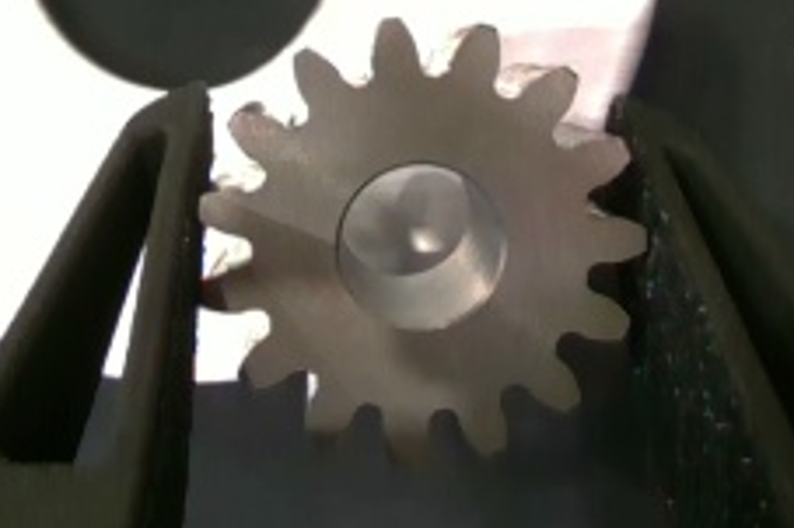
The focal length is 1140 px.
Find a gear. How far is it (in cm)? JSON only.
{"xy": [424, 229], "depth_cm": 11.3}
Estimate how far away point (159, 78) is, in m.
0.175
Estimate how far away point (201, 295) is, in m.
0.106
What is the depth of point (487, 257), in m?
0.109
